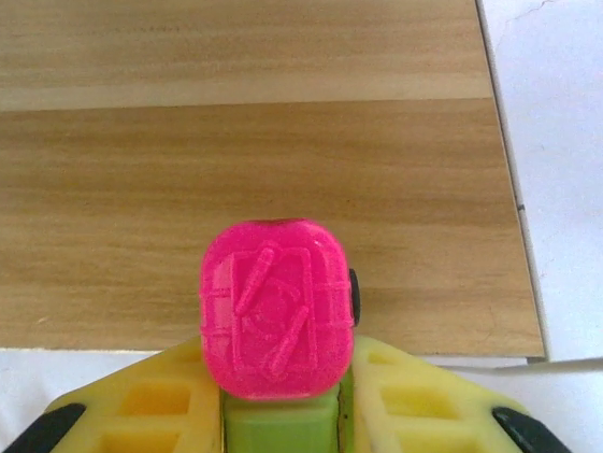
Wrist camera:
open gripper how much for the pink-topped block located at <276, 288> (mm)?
24 mm
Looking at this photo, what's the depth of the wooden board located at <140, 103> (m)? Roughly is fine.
0.15 m
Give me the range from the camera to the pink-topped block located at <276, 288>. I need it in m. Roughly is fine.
0.07 m
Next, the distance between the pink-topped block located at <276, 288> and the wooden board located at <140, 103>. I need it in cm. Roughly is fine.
10 cm
